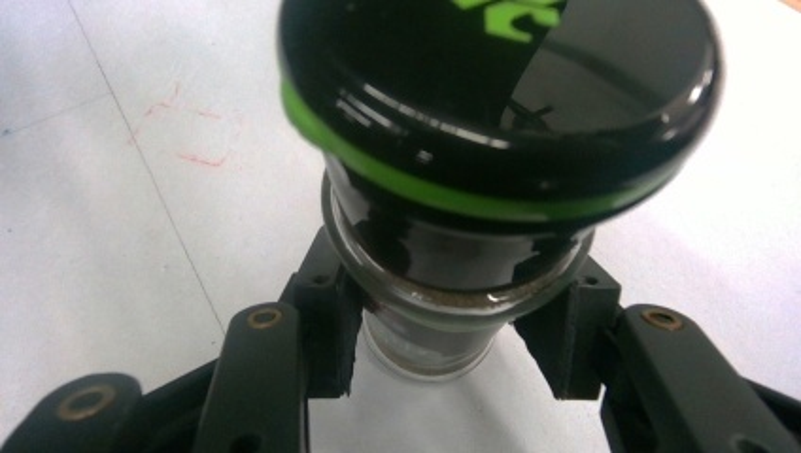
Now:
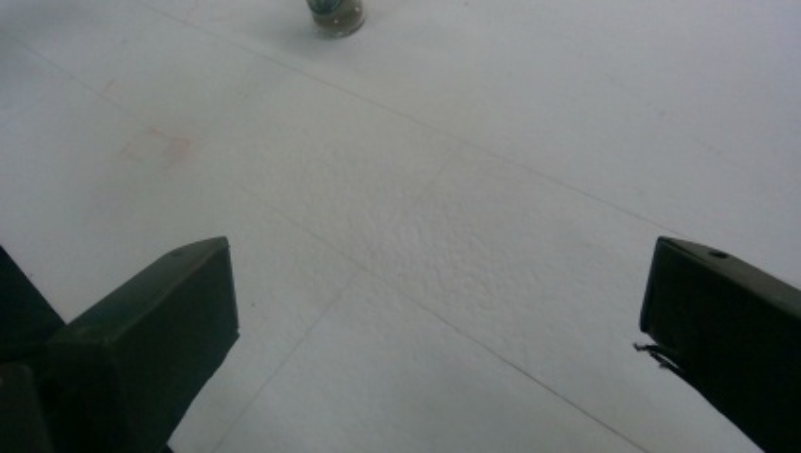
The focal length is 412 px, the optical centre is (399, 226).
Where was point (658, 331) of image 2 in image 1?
on the gripper
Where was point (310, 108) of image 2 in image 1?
out of view
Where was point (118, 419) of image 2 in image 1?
on the gripper
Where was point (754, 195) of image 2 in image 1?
out of view
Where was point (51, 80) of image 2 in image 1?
out of view
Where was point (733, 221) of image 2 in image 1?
out of view
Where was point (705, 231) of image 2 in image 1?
out of view
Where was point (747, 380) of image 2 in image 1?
on the gripper
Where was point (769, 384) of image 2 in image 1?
on the gripper
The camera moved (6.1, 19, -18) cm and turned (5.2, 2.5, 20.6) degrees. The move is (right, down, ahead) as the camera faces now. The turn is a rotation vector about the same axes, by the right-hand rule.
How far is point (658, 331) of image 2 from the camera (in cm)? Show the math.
Same point in image 1: it moves with the camera, so can't triangulate
Estimated depth ≈ 8.4 cm
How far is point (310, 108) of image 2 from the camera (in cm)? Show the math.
Same point in image 1: out of view, so can't triangulate
Estimated depth ≈ 26.5 cm
